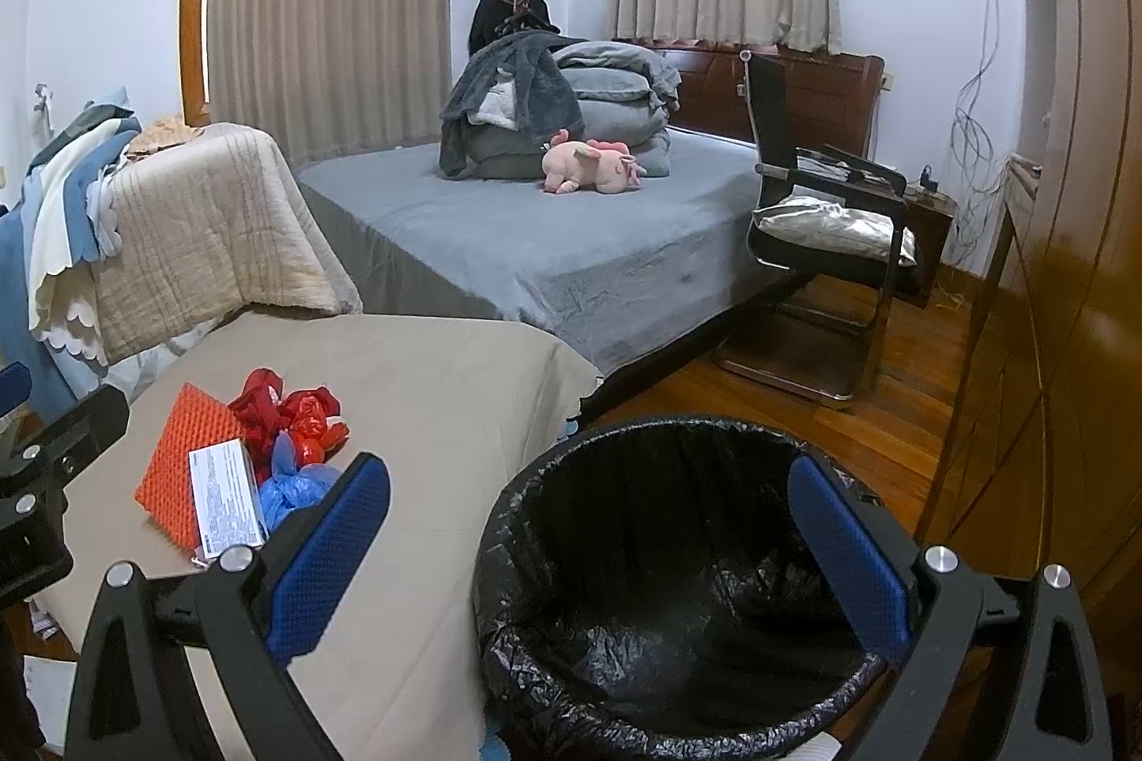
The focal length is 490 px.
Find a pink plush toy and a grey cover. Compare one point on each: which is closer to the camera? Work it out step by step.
Pink plush toy: pixel (571, 164), depth ≈ 139.9 cm
Grey cover: pixel (619, 275), depth ≈ 107.7 cm
Comparison: 107.7 < 139.9
Answer: grey cover
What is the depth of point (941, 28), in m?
1.490
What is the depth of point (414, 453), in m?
0.445
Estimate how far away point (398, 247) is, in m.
1.132
